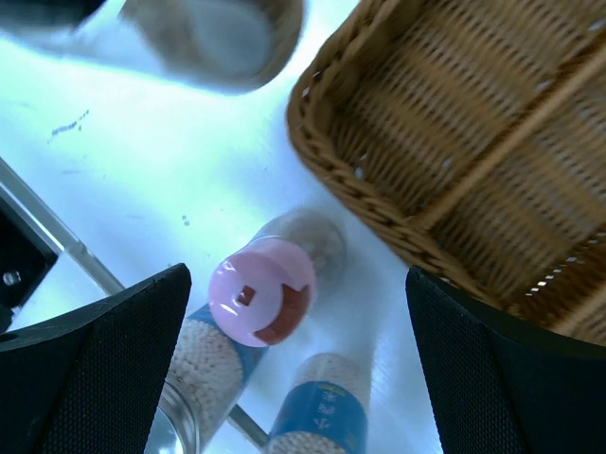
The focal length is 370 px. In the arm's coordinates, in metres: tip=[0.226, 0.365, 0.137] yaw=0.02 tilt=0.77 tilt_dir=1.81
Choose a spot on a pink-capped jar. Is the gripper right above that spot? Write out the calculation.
Pink-capped jar: pixel (266, 286)
Where the gripper would land: (339, 232)
Gap right in the picture ≈ -0.018 m
Gap up in the picture ≈ -0.012 m
Picture right, in the arm's axes = (cos(yaw), sin(yaw)) = (cos(0.02), sin(0.02)) = (1.000, 0.020)
Picture up, in the arm's axes = (-sin(yaw), cos(yaw)) = (-0.020, 1.000)
Move = gap right · picture right + gap up · picture up = -0.018 · (1.000, 0.020) + (-0.012) · (-0.020, 1.000) = (-0.018, -0.012) m
New position = tip + move = (0.226, 0.365) + (-0.018, -0.012) = (0.208, 0.353) m
Length of the move = √((-0.018)² + (-0.012)²) = 0.022 m
Lined up (within 0.02 m)? 0.022 ≥ 0.02, so no
